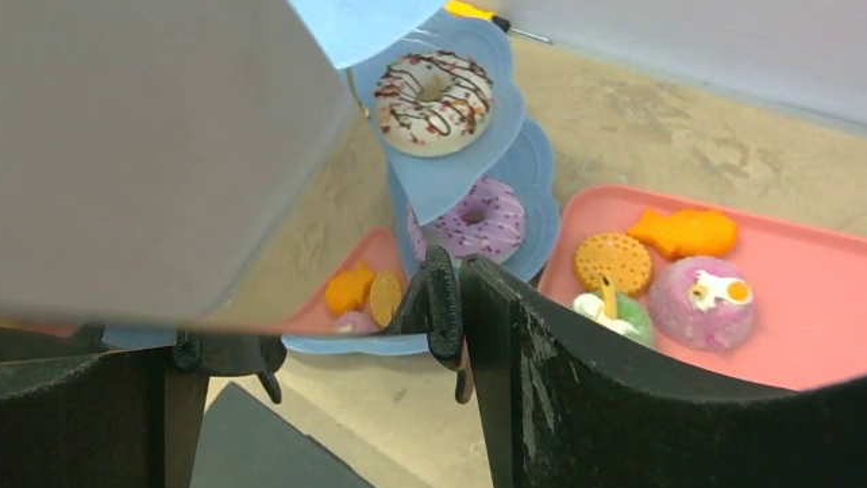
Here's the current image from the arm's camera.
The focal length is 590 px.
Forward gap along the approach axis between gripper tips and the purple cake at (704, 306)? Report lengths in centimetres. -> 7.7 cm
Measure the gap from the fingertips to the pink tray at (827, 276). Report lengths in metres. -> 0.358 m
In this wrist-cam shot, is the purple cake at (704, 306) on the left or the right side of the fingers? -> right
